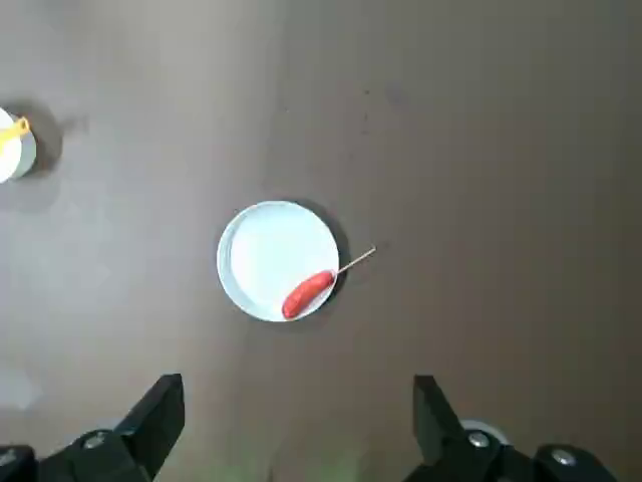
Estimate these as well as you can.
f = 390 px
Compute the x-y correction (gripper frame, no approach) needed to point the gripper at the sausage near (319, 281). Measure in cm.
right 0.3cm, down 5.1cm
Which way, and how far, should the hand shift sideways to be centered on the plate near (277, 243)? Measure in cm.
left 6.1cm
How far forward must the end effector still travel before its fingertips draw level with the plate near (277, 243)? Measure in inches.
17.2in
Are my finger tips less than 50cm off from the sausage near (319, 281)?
yes
